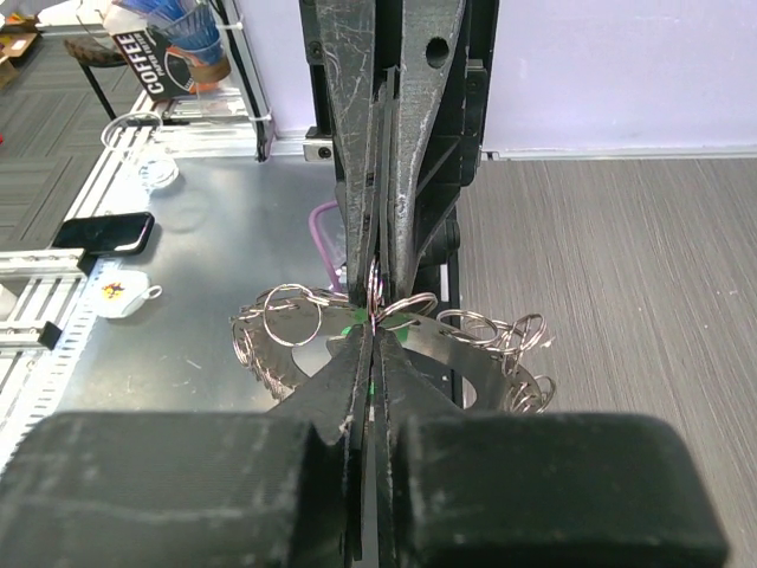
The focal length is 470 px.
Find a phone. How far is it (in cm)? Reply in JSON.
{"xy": [111, 236], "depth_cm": 65.9}
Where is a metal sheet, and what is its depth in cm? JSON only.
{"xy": [230, 239], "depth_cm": 65.8}
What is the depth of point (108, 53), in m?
1.243
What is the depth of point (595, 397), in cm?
49.9
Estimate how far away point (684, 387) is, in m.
0.500
